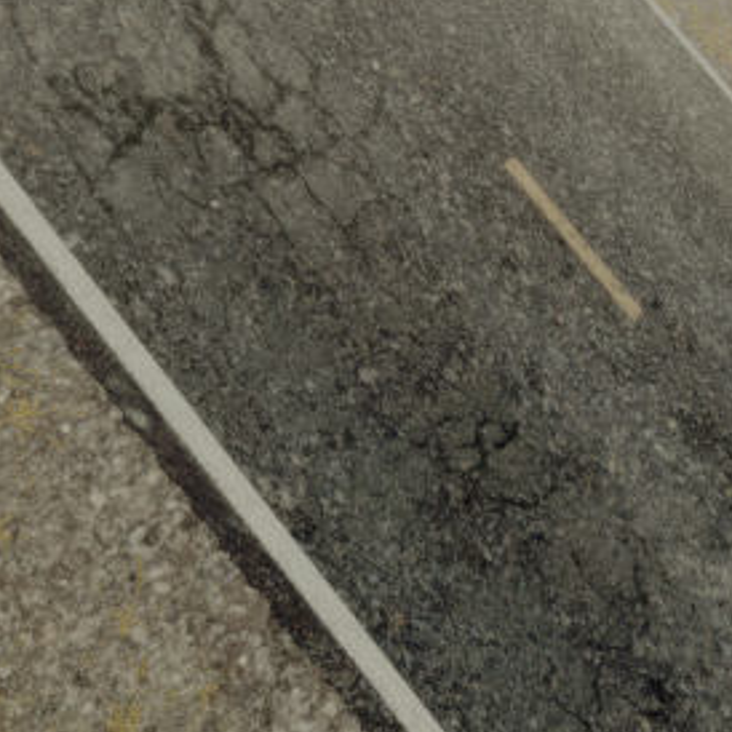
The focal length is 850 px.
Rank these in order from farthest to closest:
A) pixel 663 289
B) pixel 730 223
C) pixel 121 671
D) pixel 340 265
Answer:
1. pixel 730 223
2. pixel 663 289
3. pixel 340 265
4. pixel 121 671

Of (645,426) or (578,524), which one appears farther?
(645,426)

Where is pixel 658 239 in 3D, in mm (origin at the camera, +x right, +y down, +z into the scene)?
(2749, -1210, 7834)

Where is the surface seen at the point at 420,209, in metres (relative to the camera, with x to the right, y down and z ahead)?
(0.45, -1.28, 6.77)

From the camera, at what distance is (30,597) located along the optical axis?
518cm

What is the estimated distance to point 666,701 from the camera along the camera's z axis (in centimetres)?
646

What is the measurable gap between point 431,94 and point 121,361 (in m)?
3.53

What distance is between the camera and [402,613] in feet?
19.3

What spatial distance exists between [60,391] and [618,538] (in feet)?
13.5

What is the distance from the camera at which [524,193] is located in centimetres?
729

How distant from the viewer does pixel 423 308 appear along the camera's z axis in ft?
21.4

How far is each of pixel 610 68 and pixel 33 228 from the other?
19.4 ft

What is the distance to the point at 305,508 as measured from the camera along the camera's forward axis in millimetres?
5801

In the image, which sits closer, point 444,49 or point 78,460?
point 78,460

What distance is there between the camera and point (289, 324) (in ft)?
19.9

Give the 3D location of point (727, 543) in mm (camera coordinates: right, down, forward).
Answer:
(2904, 1367, 7075)

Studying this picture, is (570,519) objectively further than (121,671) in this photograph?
Yes

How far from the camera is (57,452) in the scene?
17.8ft

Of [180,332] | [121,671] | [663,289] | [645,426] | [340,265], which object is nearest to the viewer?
[121,671]

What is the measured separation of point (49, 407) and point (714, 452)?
523 cm

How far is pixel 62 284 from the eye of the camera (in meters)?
5.56

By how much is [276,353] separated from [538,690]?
283 cm

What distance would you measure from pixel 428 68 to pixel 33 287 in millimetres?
3824
